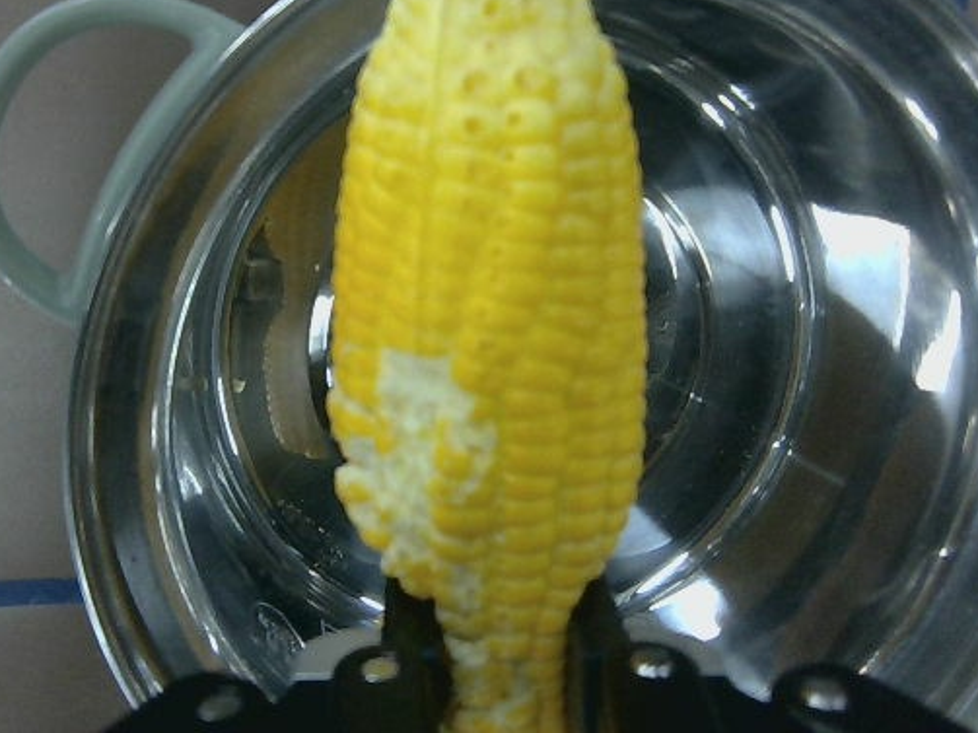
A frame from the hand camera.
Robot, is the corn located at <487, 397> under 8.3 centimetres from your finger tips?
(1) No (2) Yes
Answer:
(2) Yes
